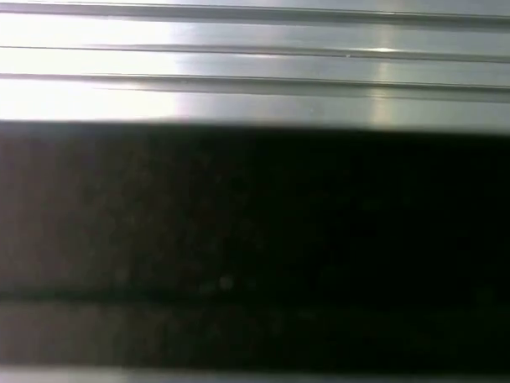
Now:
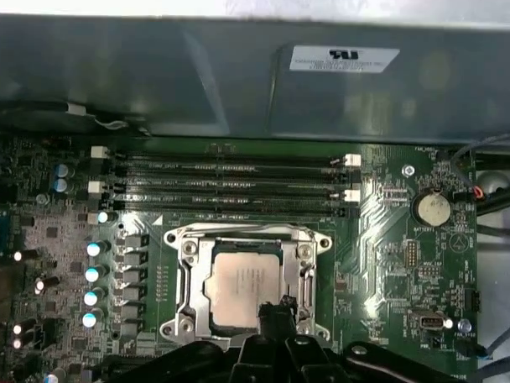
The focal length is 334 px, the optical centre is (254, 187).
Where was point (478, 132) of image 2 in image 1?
out of view
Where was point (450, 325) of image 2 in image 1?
out of view
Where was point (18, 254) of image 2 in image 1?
out of view
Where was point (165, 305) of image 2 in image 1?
out of view
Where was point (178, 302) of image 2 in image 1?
out of view
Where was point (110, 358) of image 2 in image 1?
out of view
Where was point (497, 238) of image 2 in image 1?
out of view
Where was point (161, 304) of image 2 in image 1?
out of view
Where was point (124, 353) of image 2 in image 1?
out of view
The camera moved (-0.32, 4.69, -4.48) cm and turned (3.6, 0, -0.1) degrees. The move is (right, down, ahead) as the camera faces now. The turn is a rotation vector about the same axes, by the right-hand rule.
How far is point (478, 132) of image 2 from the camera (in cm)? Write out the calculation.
In image 1: out of view, so can't triangulate
Depth by eye ~ 18.1 cm
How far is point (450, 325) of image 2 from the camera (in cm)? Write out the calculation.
In image 1: out of view, so can't triangulate
Depth by eye ~ 19.2 cm
